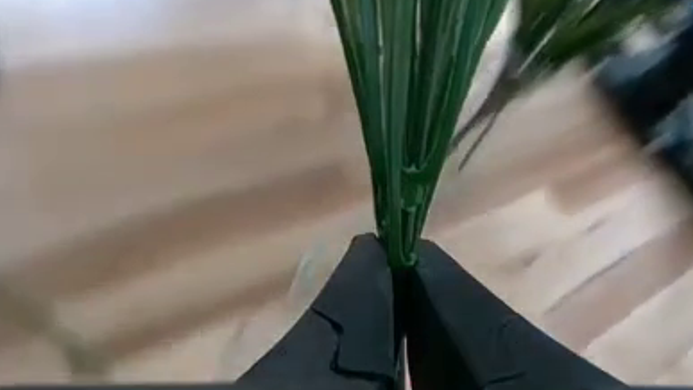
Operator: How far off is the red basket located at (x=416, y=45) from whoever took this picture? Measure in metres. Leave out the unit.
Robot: no red basket in view
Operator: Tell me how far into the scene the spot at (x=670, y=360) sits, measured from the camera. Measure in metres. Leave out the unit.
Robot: 0.542
